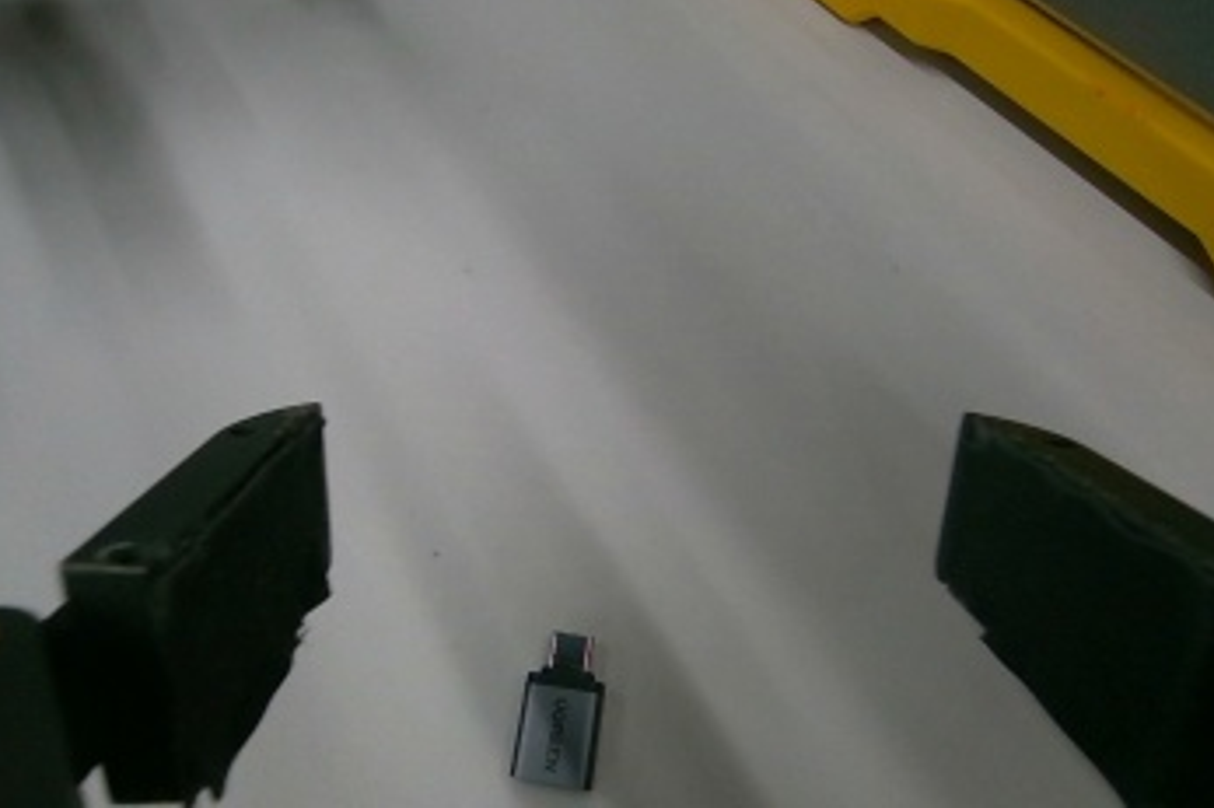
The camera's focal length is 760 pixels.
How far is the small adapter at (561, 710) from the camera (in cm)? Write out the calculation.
True size: about 1.4 cm
Edge pixels: (522, 706), (599, 715)
Apparent size = sqrt((599 - 522)^2 + (715 - 706)^2) = 78 px
Distance from the camera = focal length * true size / apparent size = 760 * 1.4 / 78 = 13.6 cm
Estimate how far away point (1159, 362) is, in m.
0.166
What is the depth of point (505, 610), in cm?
15.3
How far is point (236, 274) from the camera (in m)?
0.201
